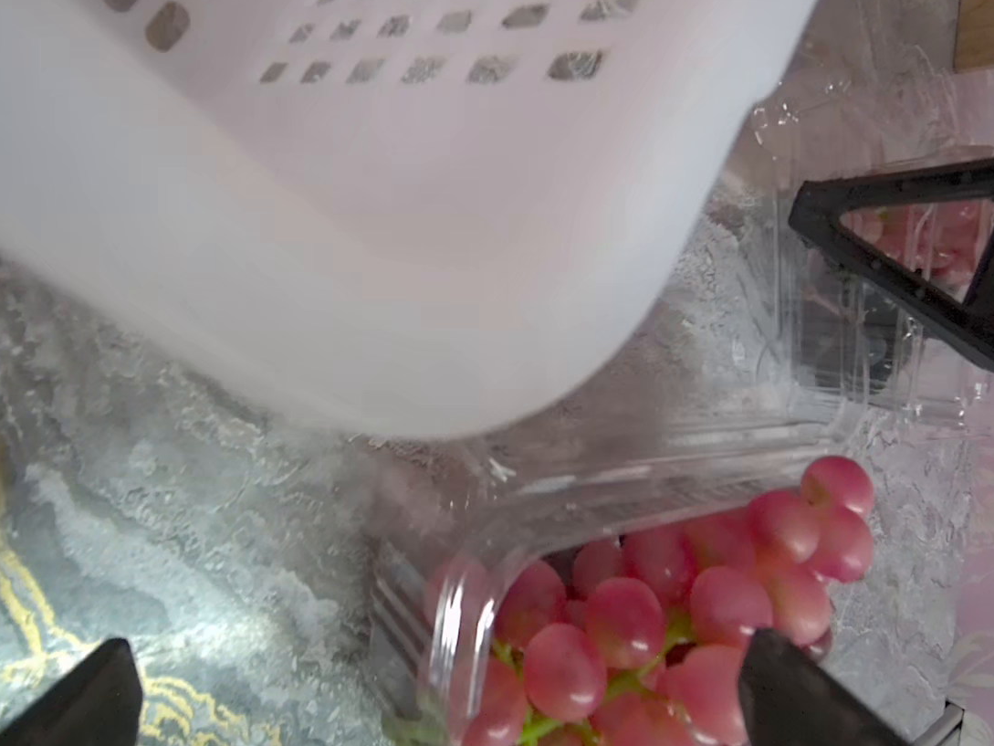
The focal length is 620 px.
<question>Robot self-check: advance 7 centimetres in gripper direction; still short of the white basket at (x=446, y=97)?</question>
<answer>no</answer>
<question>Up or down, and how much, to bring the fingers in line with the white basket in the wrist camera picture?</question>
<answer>up by 7 centimetres</answer>
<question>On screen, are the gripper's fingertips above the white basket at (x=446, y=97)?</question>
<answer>no</answer>
